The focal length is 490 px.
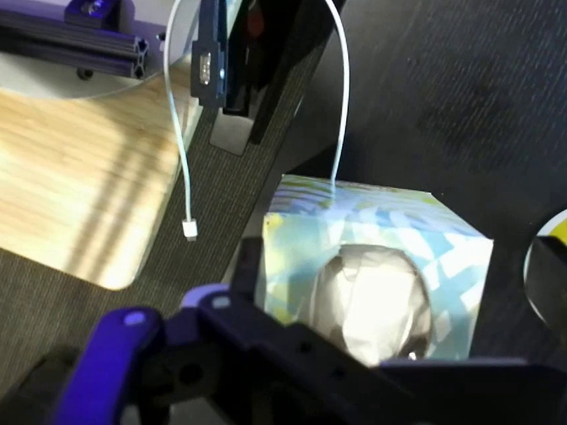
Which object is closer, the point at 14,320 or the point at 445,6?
the point at 445,6

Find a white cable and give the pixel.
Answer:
(345, 74)

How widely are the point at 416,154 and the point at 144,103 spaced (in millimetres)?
197

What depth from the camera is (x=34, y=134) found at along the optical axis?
1.142 feet

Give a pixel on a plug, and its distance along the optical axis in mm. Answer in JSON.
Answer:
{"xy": [190, 229], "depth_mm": 380}

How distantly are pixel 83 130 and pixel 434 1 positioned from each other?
0.855 ft

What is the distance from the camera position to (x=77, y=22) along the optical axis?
0.975 ft

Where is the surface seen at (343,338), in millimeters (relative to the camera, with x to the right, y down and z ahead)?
(25, 52, 201)

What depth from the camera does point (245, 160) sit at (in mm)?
1120

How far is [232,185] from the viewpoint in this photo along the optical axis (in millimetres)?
1136

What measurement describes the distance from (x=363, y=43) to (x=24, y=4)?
0.225 metres

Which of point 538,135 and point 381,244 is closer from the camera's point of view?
point 381,244

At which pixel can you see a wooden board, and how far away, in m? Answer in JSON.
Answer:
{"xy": [1, 161], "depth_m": 0.354}

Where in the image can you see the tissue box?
(382, 231)

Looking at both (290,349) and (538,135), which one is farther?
(538,135)

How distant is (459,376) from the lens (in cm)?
9.2

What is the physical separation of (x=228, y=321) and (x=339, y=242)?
0.354 feet

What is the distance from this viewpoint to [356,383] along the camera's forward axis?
0.081 meters

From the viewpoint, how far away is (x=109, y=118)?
1.120ft

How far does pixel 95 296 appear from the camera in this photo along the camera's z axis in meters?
1.236

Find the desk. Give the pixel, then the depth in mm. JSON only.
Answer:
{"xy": [498, 82], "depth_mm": 340}

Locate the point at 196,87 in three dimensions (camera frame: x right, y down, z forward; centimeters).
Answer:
(-5.1, -7.4, 29.1)
